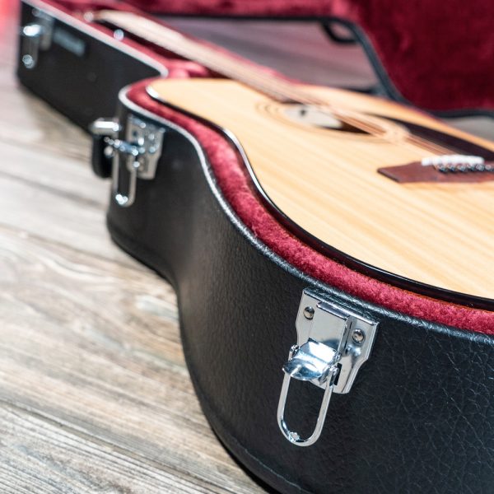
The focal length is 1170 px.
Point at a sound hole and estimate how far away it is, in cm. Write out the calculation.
Pixel: (318, 118)
Endpoints: (284, 109), (366, 132)
Apparent span = sqrt((366 - 284)^2 + (132 - 109)^2) = 85 px
Real span: about 9.6 cm
Depth = focal length * real span / apparent span = 1170 * 9.6 / 85 = 132.1 cm
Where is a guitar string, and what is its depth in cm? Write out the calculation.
Pixel: (247, 72)
Endpoints: (96, 13), (449, 151)
Apparent span = sqrt((449 - 96)^2 + (151 - 13)^2) = 379 px
Real span: about 49.3 cm
Depth = focal length * real span / apparent span = 1170 * 49.3 / 379 = 152.2 cm
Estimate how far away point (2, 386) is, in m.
1.129
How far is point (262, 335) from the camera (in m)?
1.029
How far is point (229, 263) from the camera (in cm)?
106.9
